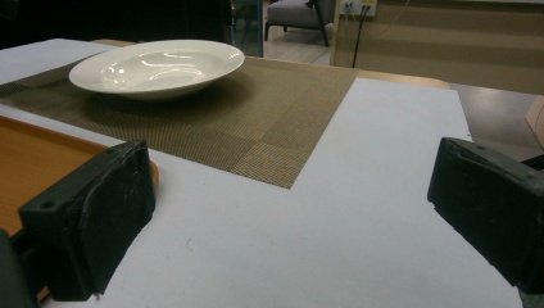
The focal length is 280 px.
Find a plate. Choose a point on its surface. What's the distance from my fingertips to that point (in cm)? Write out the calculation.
Where the fingertips would meet: pixel (293, 170), depth: about 11.2 cm
Plate: pixel (157, 63), depth: about 42.1 cm
Ahead = object depth - fingertip depth = 42.1 - 11.2 = 30.9 cm
Right of the fingertips: about -18.2 cm
Down from the fingertips: about -14.3 cm
Distance = sqrt(ahead^2 + right^2 + down^2) = sqrt(30.9^2 + (-18.2)^2 + (-14.3)^2) = 38.6 cm
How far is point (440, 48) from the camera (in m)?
1.326
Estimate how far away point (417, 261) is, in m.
0.158
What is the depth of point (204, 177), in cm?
22.4
